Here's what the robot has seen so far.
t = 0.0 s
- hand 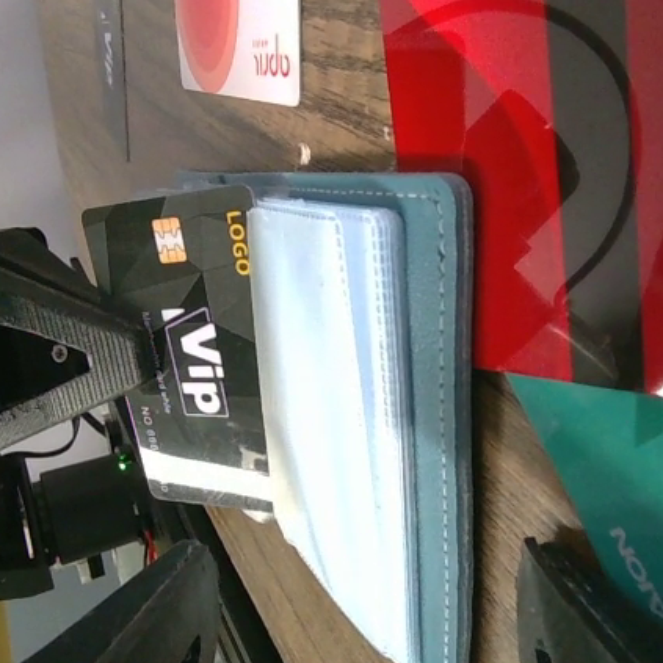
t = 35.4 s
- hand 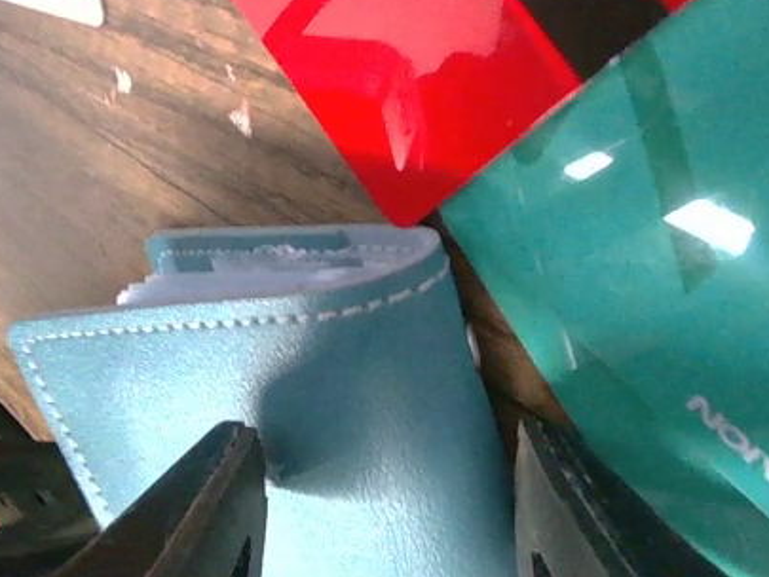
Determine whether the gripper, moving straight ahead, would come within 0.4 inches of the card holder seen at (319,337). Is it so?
no
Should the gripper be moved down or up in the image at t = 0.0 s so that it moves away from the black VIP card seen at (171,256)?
down
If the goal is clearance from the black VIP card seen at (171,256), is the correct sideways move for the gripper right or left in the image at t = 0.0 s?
right
